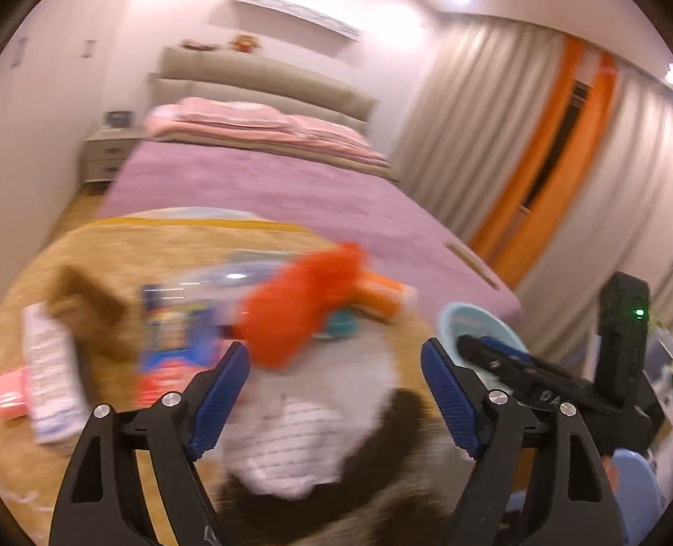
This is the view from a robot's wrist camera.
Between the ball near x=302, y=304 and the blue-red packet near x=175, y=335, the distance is 0.103 metres.
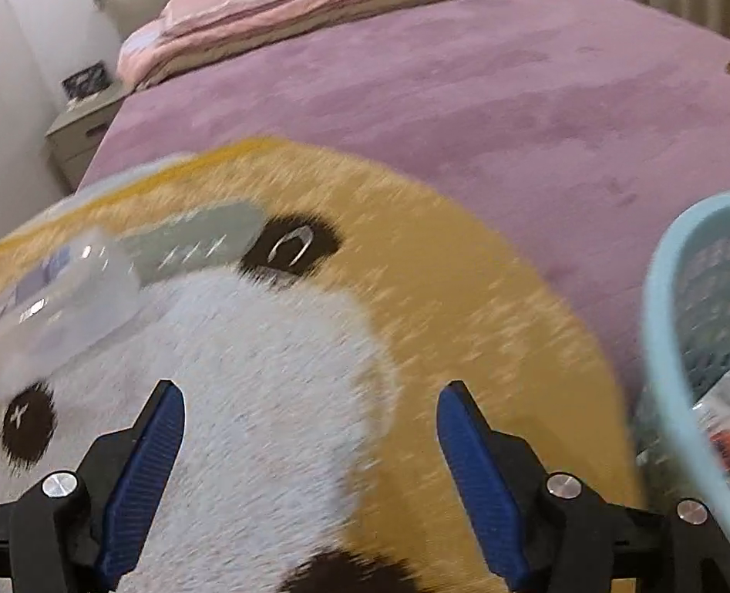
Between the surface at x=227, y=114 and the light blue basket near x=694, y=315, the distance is 0.960 metres.
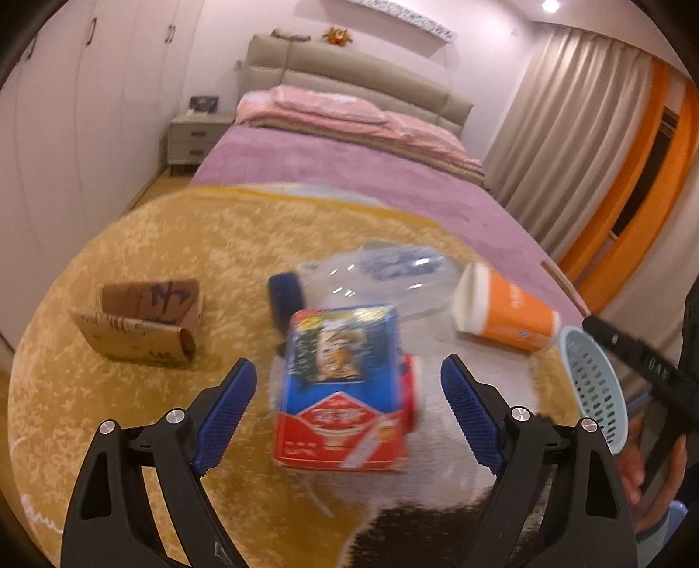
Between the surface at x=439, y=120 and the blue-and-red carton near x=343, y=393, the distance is 2.498 metres.
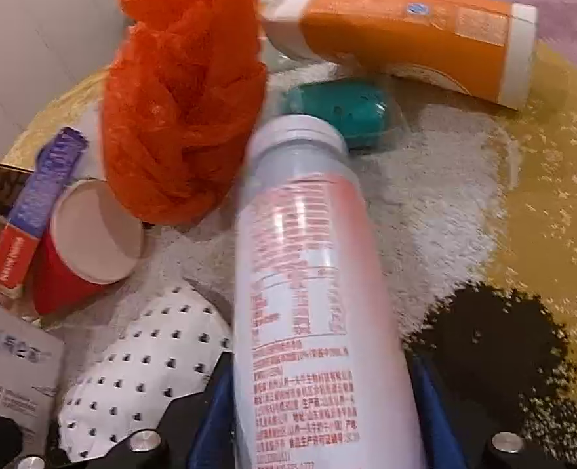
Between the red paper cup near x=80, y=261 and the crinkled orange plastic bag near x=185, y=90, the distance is 0.099 metres.
